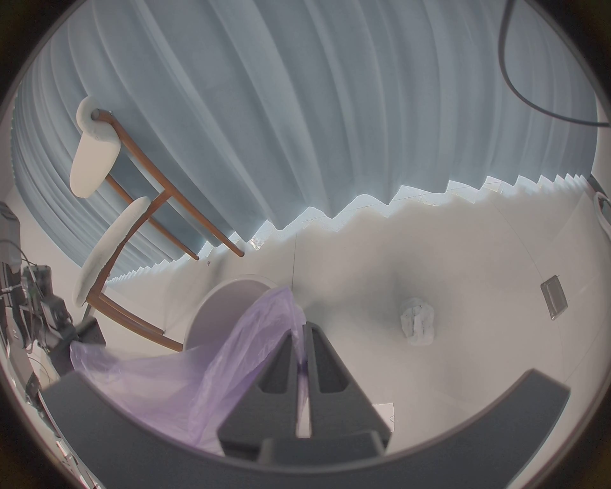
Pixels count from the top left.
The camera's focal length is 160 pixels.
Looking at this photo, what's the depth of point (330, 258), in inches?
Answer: 21.0 inches
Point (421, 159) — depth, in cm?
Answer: 43.5 centimeters
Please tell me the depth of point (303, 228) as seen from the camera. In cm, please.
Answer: 67.3 centimeters
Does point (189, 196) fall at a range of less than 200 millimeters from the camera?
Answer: No
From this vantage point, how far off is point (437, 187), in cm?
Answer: 46.9 centimeters
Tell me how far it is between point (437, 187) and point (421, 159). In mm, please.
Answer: 121 millimeters
